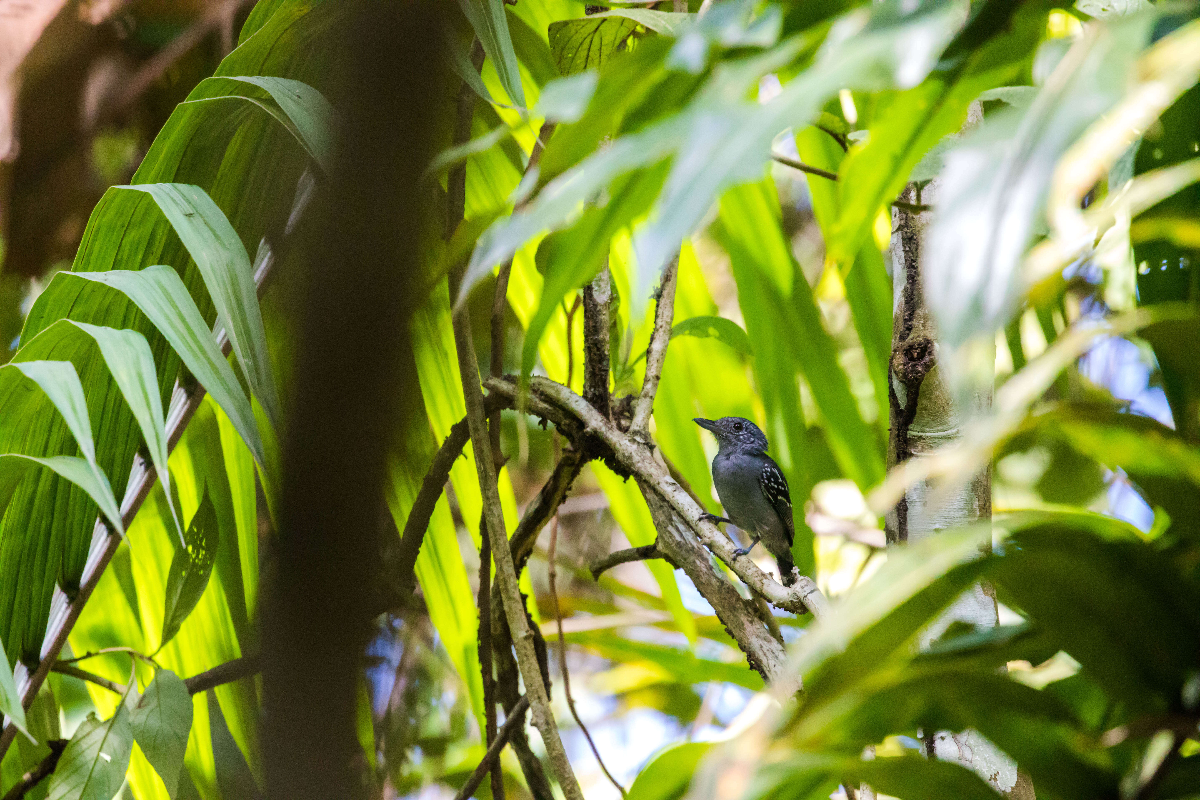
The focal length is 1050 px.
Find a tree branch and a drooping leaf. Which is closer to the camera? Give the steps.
Tree branch: at (665, 487), depth ~ 61.6 cm
Drooping leaf: at (795, 323), depth ~ 85.6 cm
Depths: 61.6 < 85.6
Closer to the camera: tree branch
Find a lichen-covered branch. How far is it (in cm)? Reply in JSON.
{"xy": [655, 354], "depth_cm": 68.5}
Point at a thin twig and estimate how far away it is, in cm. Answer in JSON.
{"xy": [190, 683], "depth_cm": 68.0}
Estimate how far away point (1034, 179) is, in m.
0.297
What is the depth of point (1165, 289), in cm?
51.5
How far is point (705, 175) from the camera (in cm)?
31.2
